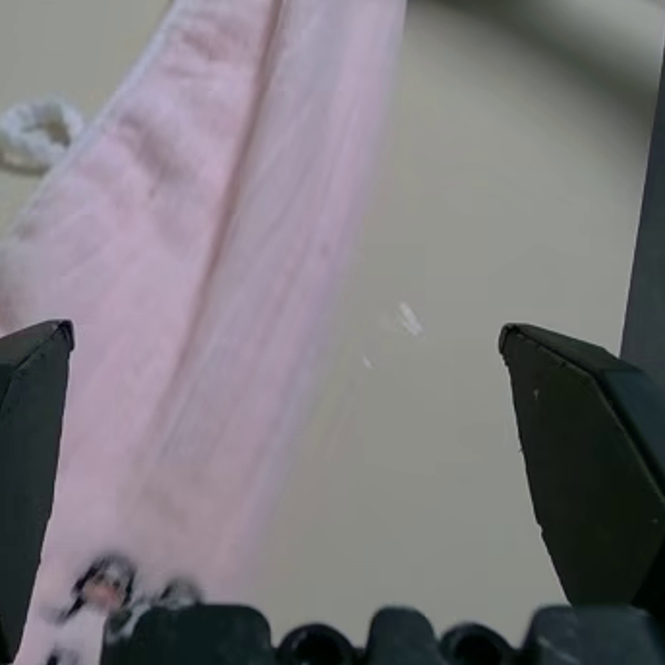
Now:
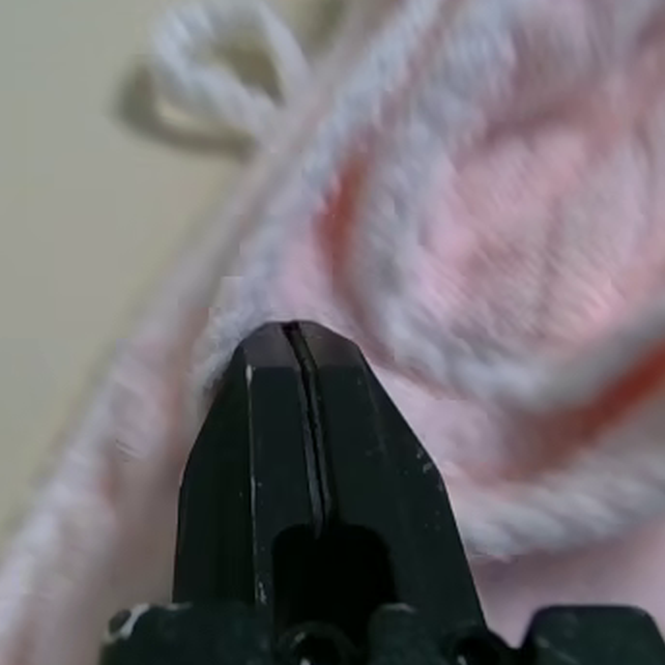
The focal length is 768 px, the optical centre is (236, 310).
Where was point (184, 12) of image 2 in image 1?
[17, 107]
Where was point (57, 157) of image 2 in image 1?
out of view
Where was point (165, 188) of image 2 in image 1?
[6, 187]
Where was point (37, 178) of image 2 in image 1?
out of view
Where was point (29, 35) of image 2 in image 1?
out of view
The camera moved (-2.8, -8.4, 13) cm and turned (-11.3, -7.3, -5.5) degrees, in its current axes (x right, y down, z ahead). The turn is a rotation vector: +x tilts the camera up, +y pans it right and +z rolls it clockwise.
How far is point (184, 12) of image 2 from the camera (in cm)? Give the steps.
Same point in image 1: (17, 107)
Lens distortion: small
Without the rotation = (17, 107) rotated by (11.3, 7.3, 5.5) degrees = (136, -75)
Shift in y = -75 − 12 = -87 px
Pixels from centre = -75 − 310 = -385 px
Depth = (focal length × move down − pixels from centre × move ahead) / shift = (768 × (-8.4) − (-385) × 13) / (-87) = (-6451.2 − (-5005)) / (-87) = -1446.2 / (-87) = 16.6 cm
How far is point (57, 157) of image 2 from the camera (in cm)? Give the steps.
Same point in image 1: out of view, so can't triangulate
Depth ≈ 15.2 cm
